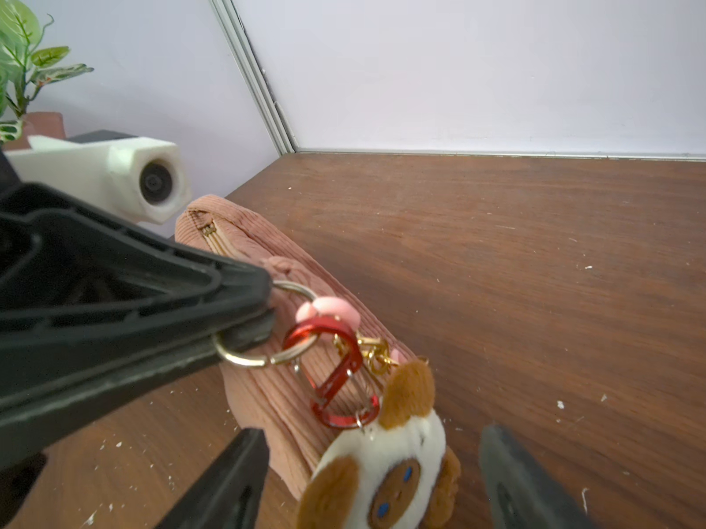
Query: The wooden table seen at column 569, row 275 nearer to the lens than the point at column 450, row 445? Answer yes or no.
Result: no
